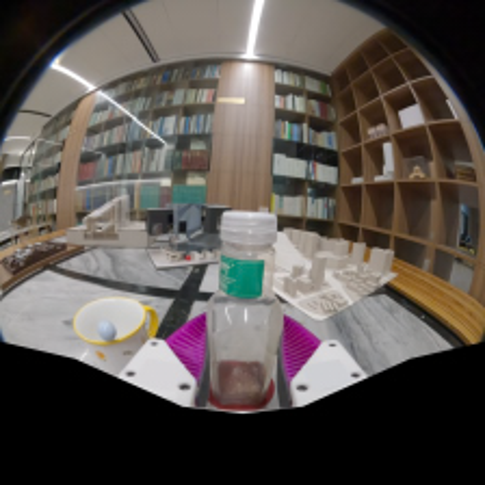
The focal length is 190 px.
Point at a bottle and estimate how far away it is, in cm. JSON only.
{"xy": [245, 319], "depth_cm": 12.4}
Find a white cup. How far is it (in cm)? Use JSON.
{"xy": [128, 317], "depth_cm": 19.7}
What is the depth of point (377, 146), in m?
1.479
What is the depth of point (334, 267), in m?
0.652
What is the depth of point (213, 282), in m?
0.513
